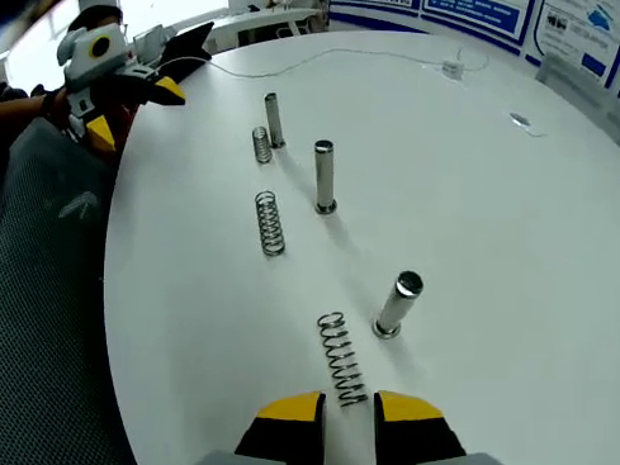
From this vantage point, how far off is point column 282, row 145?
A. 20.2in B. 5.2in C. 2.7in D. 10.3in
D
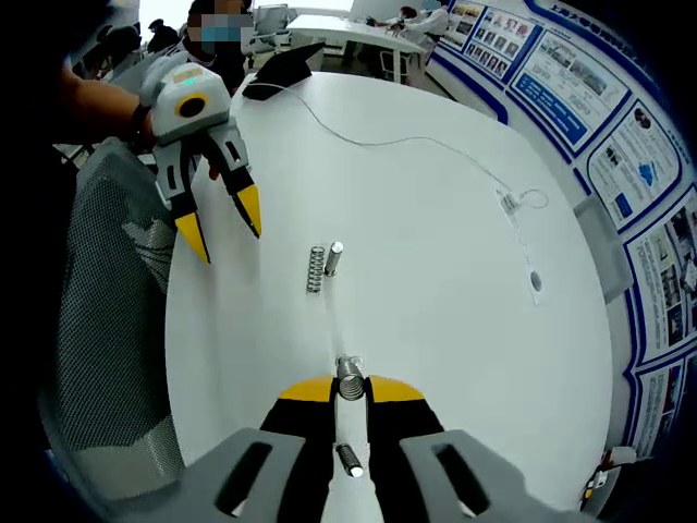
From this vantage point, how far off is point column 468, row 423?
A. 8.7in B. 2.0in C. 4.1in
A
